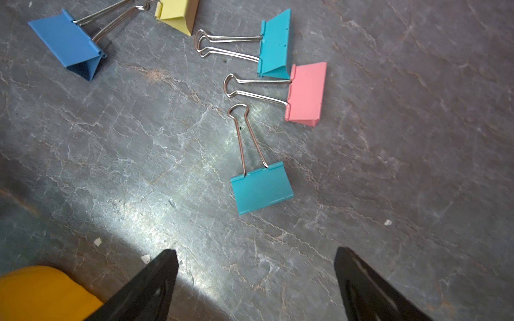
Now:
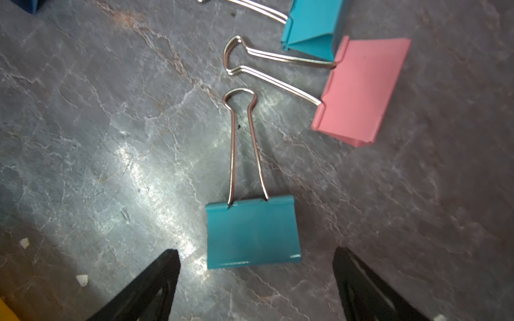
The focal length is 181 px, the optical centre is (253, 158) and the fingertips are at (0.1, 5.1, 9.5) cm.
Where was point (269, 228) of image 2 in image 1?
[272, 182]
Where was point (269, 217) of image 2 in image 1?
[270, 176]
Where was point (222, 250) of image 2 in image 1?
[245, 202]
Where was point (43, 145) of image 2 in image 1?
[106, 167]
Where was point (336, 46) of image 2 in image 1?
[289, 70]
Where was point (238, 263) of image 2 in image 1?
[256, 208]
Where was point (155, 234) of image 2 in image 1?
[195, 212]
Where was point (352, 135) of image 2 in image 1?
[307, 118]
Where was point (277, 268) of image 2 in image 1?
[281, 214]
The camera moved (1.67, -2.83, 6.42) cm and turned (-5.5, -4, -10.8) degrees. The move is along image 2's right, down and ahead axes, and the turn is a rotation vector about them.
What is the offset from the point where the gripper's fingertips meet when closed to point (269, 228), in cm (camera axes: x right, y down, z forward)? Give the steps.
In image 1: (272, 182)
Lens distortion: small
Without the rotation = (272, 182) rotated by (5.5, 4, 10.8) degrees = (281, 169)
Parallax in y = 169 - 228 = -59 px
Pixels from centre = 169 - 158 = 11 px
Depth = (focal length * move down - pixels from centre * move ahead) / parallax = (181 * (-2.83) - 11 * 6.42) / (-59) = (-512.23 - 70.62) / (-59) = -582.85 / (-59) = 9.9 cm
Right of the camera: about 0.9 cm
Down from the camera: about 3.6 cm
From the fingertips = (right, down, depth) - fingertips = (0.9, 3.6, 9.9) - (0.1, 5.1, 9.5) = (0.8, -1.5, 0.4) cm
Between the fingers? maybe
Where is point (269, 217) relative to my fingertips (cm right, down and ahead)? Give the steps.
In image 1: (270, 176)
Lens distortion: small
Without the rotation = (270, 176) rotated by (5.5, 4, 10.8) degrees = (281, 163)
Parallax in y = 163 - 217 = -54 px
Pixels from centre = 163 - 158 = 5 px
Depth = (focal length * move down - pixels from centre * move ahead) / parallax = (181 * (-2.83) - 5 * 6.42) / (-54) = (-512.23 - 32.1) / (-54) = -544.33 / (-54) = 10.1 cm
Right of the camera: about 0.9 cm
Down from the camera: about 3.1 cm
From the fingertips = (right, down, depth) - fingertips = (0.9, 3.1, 10.1) - (0.1, 5.1, 9.5) = (0.8, -2.0, 0.6) cm
Between the fingers? maybe
